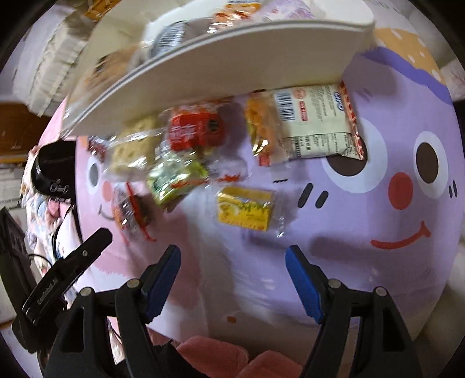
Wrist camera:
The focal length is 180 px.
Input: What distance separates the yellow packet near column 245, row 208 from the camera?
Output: 0.132 m
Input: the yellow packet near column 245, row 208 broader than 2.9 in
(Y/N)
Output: N
